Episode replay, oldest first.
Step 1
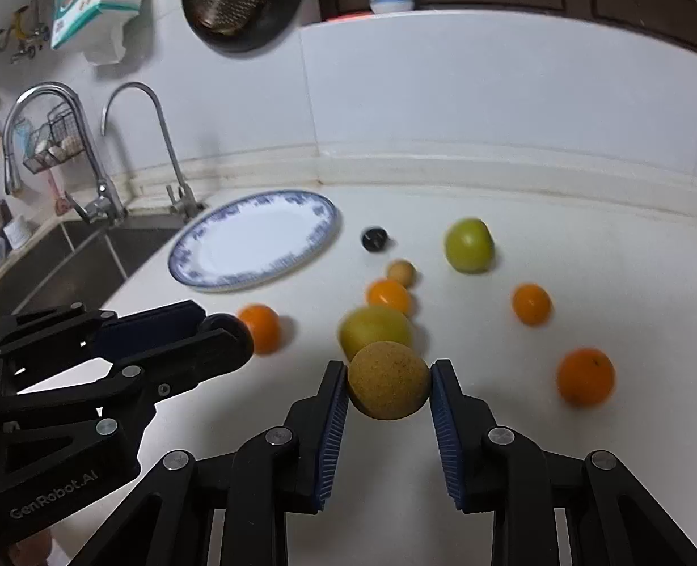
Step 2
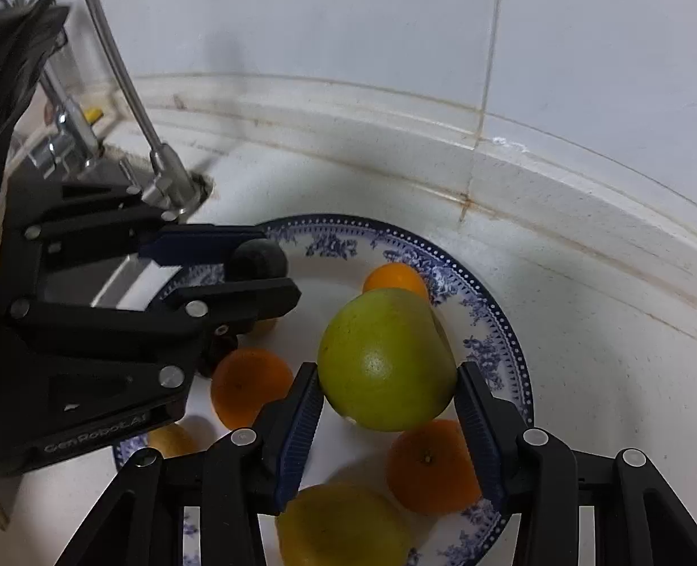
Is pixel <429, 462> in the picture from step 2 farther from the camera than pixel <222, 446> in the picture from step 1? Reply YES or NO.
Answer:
NO
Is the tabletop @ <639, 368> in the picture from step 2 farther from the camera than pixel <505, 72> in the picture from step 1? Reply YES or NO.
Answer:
NO
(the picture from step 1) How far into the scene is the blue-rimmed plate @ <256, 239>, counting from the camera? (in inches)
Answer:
roughly 17 inches
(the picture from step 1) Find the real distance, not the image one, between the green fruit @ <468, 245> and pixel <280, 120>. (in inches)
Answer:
roughly 15 inches
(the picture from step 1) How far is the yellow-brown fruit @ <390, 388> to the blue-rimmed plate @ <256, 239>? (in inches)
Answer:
roughly 14 inches
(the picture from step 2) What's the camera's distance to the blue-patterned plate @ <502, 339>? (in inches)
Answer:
roughly 6 inches
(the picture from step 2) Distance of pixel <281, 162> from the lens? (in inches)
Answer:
roughly 11 inches
